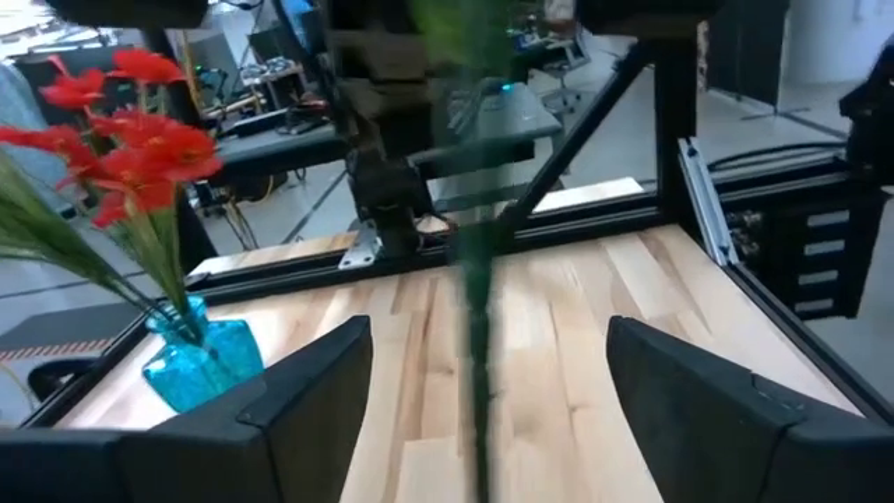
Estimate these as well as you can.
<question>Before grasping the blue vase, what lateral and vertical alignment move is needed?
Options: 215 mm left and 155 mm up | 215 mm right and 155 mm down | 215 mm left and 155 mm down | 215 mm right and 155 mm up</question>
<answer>215 mm left and 155 mm down</answer>
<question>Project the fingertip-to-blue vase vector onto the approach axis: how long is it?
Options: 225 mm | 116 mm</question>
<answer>225 mm</answer>
